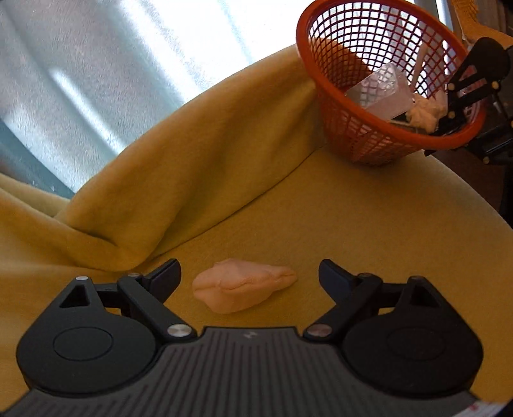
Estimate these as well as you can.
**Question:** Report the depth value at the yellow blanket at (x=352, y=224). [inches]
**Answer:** 10.8 inches

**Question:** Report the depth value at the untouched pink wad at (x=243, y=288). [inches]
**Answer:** 8.3 inches

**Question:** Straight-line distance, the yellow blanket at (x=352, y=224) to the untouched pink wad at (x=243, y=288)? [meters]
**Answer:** 0.154 meters

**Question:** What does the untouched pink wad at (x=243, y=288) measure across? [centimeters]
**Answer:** 5.3 centimeters

